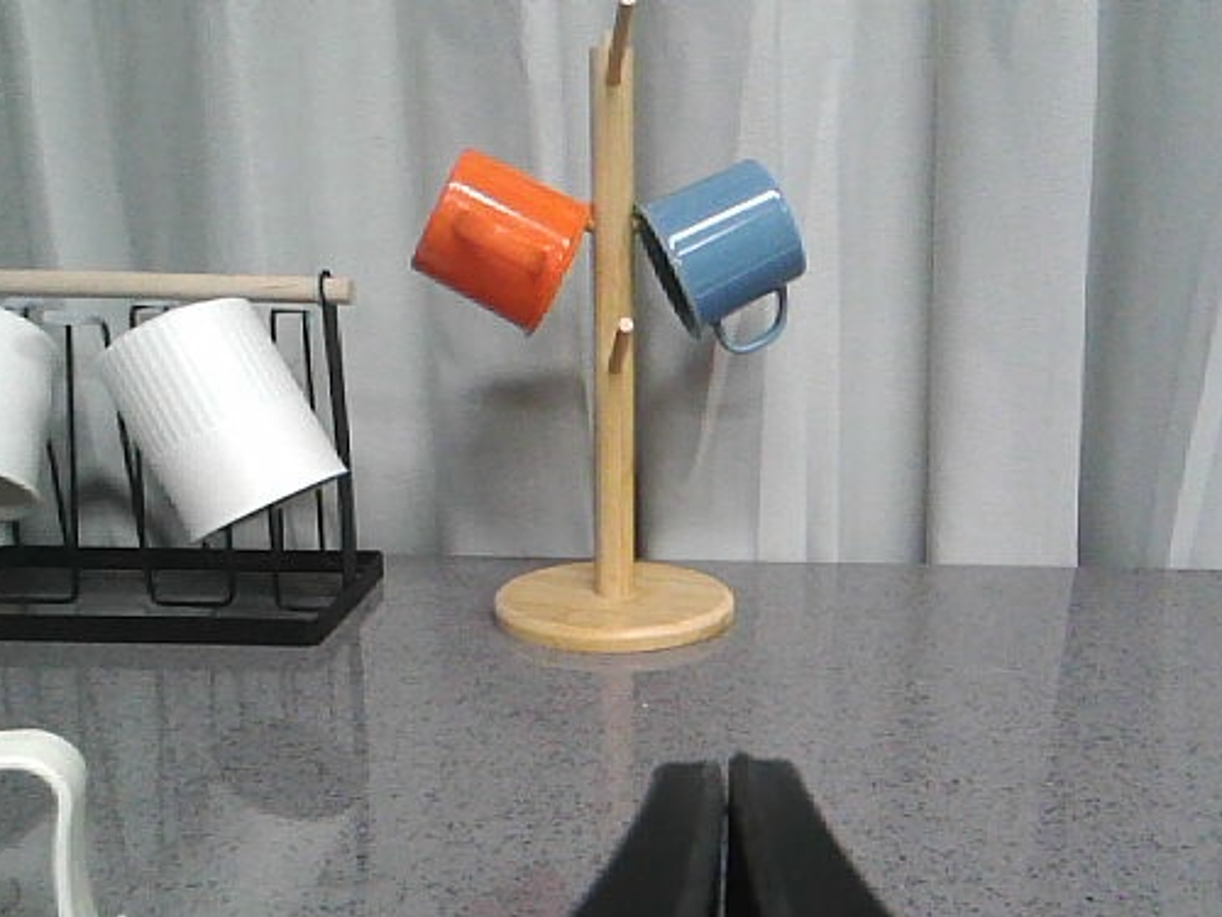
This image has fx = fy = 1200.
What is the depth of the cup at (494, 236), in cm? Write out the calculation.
True size ≈ 6.9 cm
Opposite edges: (435, 207), (564, 272)
Size in the image = √((564 − 435)² + (272 − 207)²) = 144 px
Depth = focal length × true size ÷ size in the image = 1200 × 6.9 ÷ 144 = 57.5 cm
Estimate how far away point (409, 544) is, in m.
0.798
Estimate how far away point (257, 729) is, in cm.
50.9
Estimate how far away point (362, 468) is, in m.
0.784
